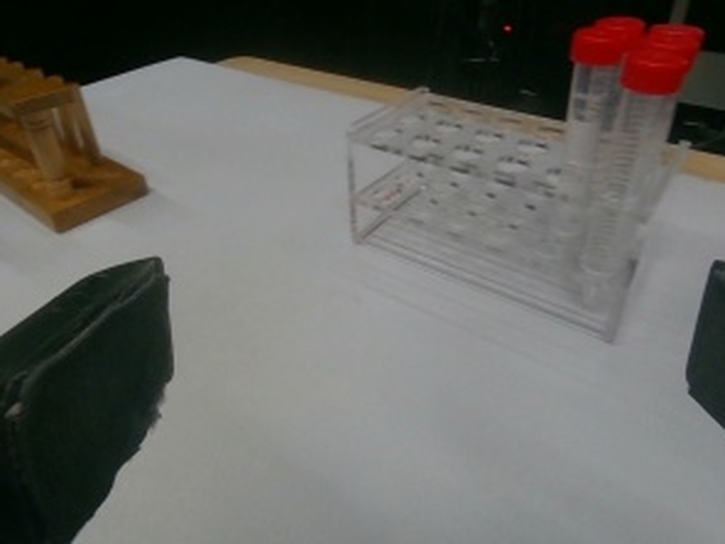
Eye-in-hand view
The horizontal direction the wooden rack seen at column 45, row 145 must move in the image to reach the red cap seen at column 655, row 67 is right.
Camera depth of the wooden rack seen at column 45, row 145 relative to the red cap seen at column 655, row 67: farther.
